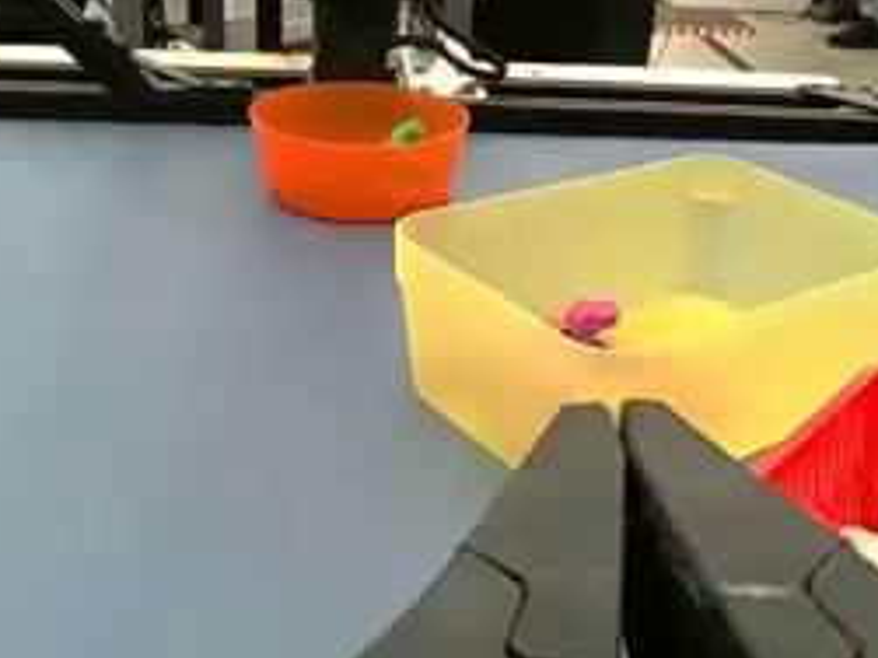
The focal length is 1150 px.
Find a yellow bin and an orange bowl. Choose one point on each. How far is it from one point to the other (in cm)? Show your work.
Yellow bin: at (554, 239), depth ≈ 47.2 cm
Orange bowl: at (344, 176), depth ≈ 57.6 cm
Gap in the image plane ≈ 10.7 cm
Depth gap = 57.6 - 47.2 = 10.4 cm
Straight-line distance = sqrt(gap in the image plane^2 + depth gap^2) = sqrt(10.7^2 + 10.4^2) = 14.9 cm
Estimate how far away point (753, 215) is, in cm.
50.7
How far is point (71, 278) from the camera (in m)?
0.503
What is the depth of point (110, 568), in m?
0.333
